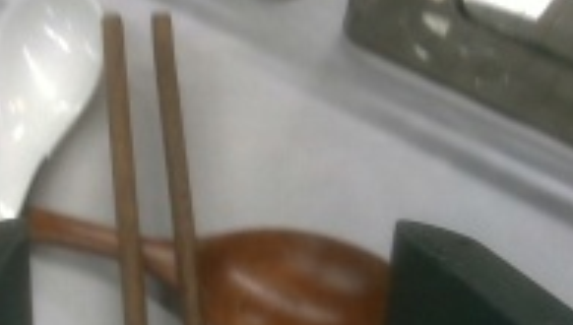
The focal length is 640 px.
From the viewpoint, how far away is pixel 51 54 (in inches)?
8.48

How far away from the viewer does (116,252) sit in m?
0.182

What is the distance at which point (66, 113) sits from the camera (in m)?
0.206

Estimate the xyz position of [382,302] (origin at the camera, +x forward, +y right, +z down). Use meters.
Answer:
(0.173, 0.024, 0.037)

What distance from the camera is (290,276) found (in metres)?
0.175

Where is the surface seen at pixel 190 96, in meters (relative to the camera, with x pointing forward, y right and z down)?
(0.229, -0.034, -0.024)

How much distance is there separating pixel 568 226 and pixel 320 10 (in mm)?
113

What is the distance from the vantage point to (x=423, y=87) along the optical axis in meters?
0.237

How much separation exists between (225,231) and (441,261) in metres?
0.118

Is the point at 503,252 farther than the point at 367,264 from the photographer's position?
Yes

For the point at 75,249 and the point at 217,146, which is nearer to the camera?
the point at 75,249

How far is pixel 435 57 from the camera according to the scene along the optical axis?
8.98 inches

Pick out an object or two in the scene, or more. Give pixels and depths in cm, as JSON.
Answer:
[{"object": "brown chopsticks", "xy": [128, 231], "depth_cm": 17.6}, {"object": "wooden spoon", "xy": [293, 293], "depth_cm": 17.3}, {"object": "white spoon", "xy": [42, 72], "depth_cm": 21.3}]

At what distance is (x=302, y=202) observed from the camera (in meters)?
0.209

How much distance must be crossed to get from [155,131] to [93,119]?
23 mm

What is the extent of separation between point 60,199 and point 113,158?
0.030m

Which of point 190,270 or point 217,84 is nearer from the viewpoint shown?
point 190,270

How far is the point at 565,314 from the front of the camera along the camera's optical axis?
0.078m
